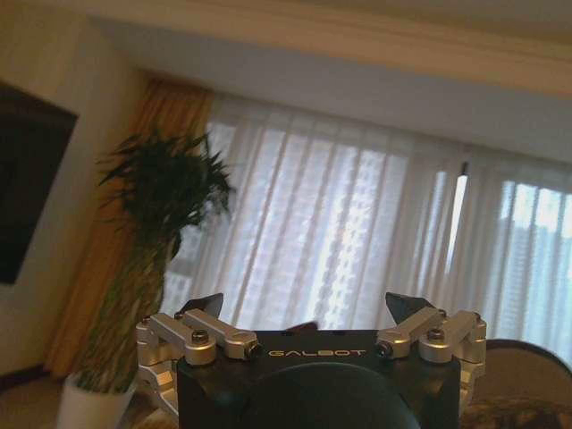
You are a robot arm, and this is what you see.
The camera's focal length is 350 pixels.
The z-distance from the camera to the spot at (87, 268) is 94.4 in.
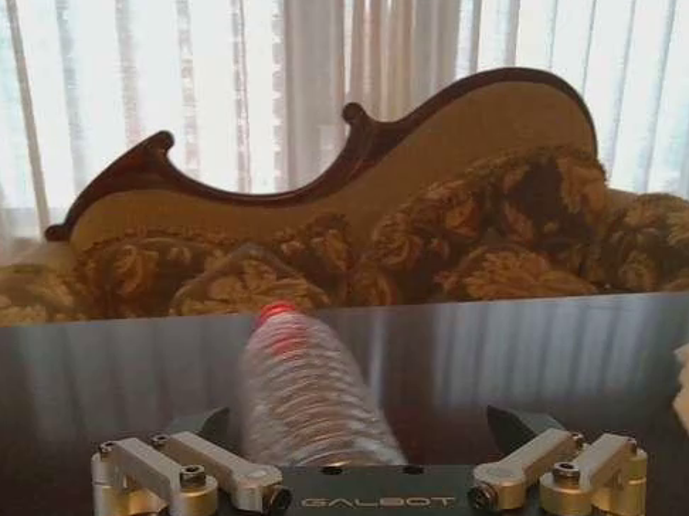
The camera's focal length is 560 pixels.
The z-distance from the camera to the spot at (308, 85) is 83.8 in.
